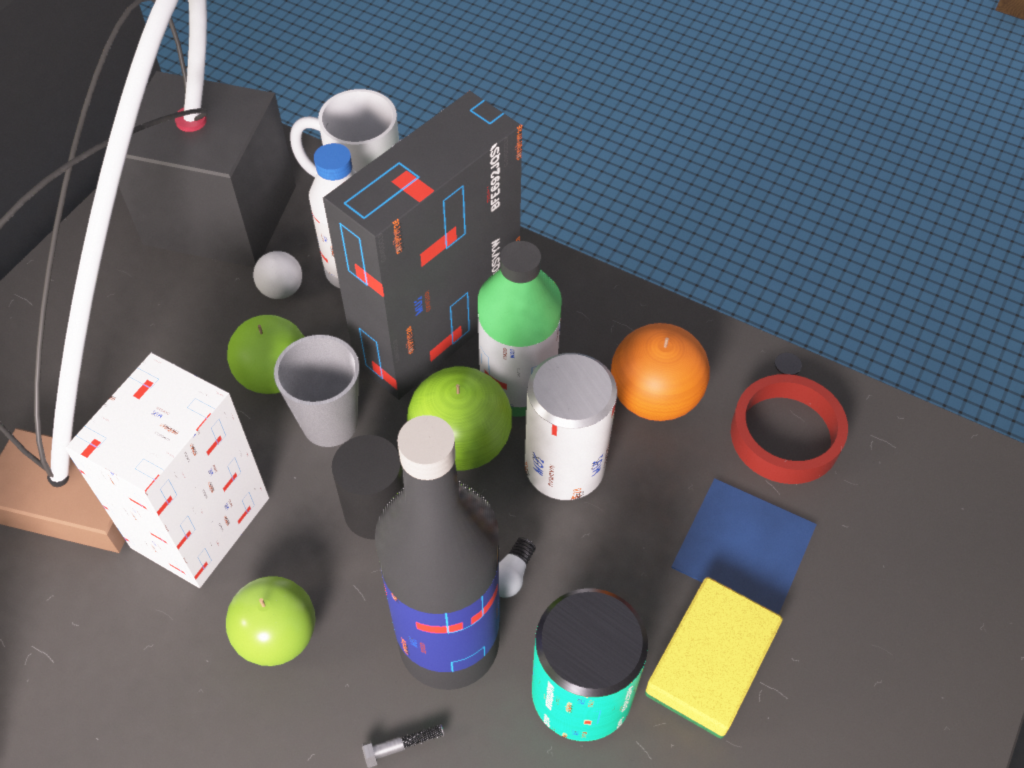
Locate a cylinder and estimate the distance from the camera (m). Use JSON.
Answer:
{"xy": [366, 480], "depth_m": 0.830}

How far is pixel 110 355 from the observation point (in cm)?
98.3

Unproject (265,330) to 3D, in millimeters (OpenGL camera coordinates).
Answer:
(-203, 44, -922)

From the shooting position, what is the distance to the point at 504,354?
877 mm

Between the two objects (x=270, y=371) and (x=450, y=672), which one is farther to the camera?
(x=270, y=371)

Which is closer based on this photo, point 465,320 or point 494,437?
point 494,437

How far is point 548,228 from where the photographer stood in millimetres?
2241

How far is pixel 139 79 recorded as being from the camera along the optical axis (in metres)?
0.784

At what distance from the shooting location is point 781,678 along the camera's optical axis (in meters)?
0.829

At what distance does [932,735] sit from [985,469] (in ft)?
0.774

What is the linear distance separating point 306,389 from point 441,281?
14.9cm

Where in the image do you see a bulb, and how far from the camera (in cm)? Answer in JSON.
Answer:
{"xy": [514, 567], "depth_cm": 85.0}

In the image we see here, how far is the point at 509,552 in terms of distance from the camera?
0.865 meters

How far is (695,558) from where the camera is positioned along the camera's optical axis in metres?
0.878

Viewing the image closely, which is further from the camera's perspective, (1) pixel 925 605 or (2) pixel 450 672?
(1) pixel 925 605

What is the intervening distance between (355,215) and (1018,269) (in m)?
1.787

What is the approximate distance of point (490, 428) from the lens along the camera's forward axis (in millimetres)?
872

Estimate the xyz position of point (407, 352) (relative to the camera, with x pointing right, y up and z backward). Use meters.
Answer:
(-0.086, 0.026, -0.919)

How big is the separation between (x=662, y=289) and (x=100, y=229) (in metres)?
0.490
